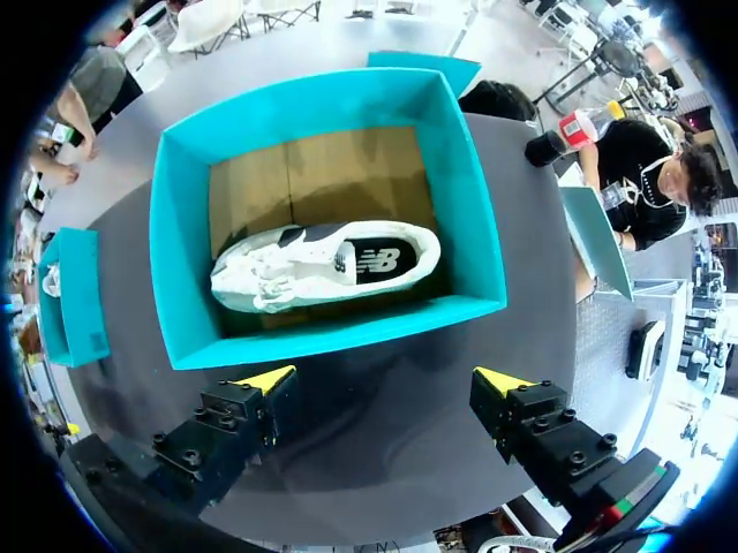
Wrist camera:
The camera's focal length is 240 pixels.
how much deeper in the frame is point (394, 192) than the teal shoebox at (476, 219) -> 3.9 inches
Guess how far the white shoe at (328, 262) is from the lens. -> 9.2 inches
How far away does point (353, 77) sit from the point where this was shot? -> 8.3 inches
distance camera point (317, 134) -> 12.7 inches
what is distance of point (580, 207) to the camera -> 19.0 inches
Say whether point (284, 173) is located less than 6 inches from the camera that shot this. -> No
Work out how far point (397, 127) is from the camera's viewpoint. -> 13.4 inches
